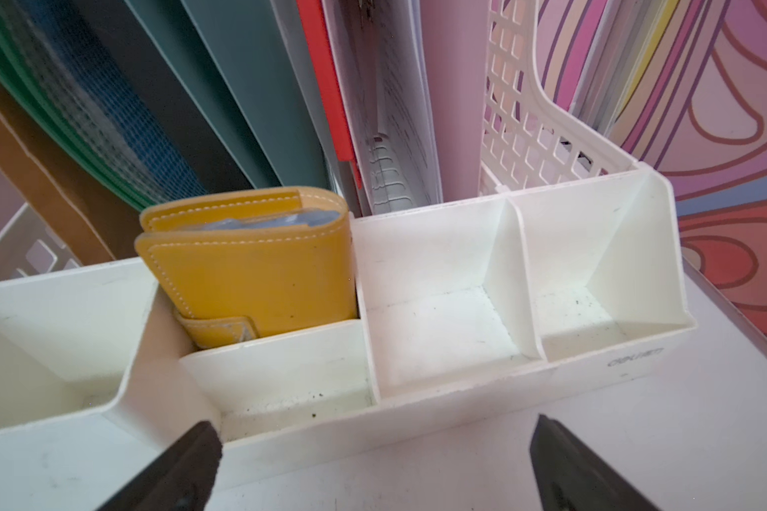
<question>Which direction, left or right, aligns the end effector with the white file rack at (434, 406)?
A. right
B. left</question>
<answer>A. right</answer>
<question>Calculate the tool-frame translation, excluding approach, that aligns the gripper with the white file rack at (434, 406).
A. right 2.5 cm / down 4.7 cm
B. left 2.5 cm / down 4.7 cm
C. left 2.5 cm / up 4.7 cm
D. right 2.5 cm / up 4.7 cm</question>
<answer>A. right 2.5 cm / down 4.7 cm</answer>
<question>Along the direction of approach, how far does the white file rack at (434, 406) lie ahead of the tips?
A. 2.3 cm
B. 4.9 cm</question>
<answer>B. 4.9 cm</answer>
